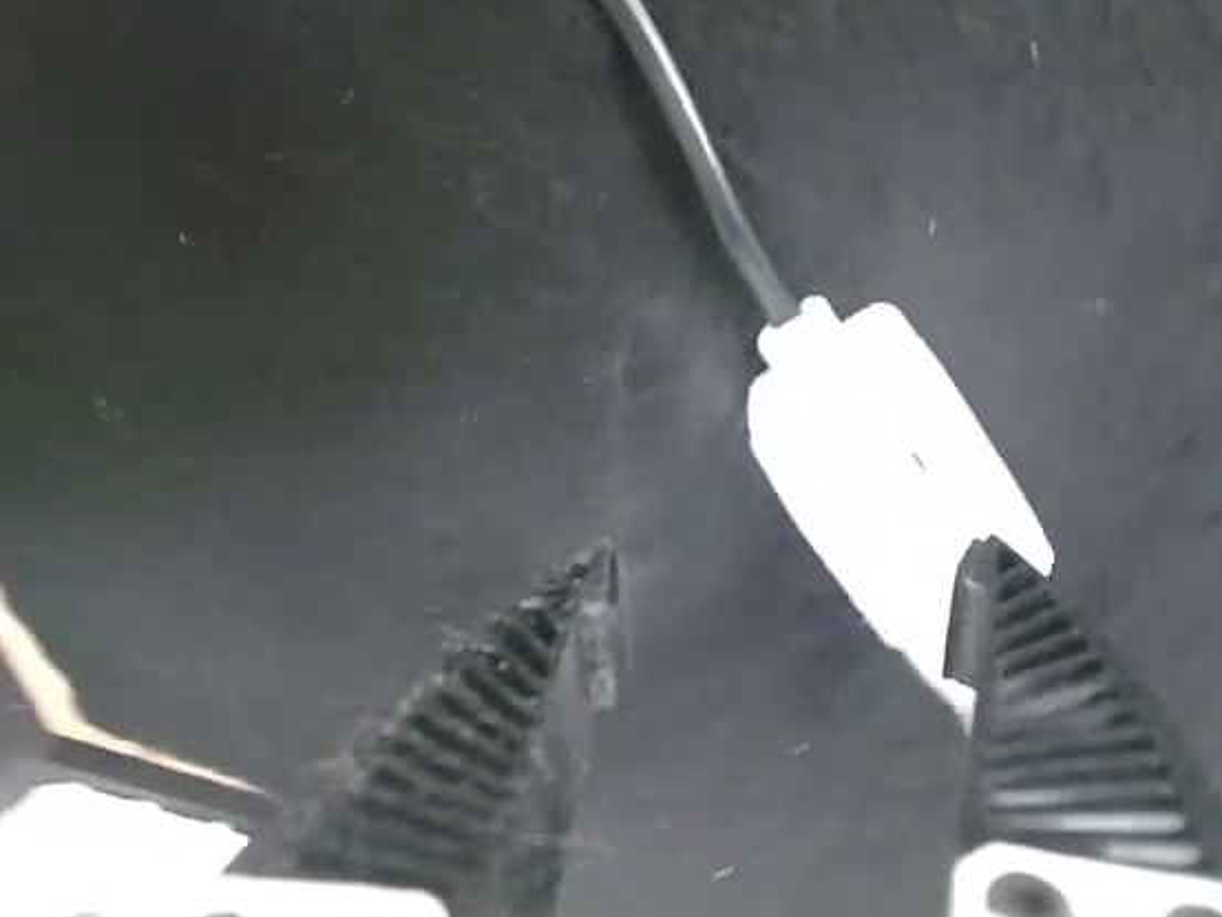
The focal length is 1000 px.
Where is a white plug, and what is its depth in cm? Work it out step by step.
Position in the image: (876, 456)
Opposite edges: (821, 556), (986, 438)
Apparent size = sqrt((986 - 821)^2 + (556 - 438)^2) = 203 px
Physical size ≈ 3.4 cm
Distance = focal length * physical size / apparent size = 1000 * 3.4 / 203 = 16.7 cm
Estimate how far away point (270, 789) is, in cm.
20.1
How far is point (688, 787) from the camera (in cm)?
20.2
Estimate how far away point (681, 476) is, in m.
0.171
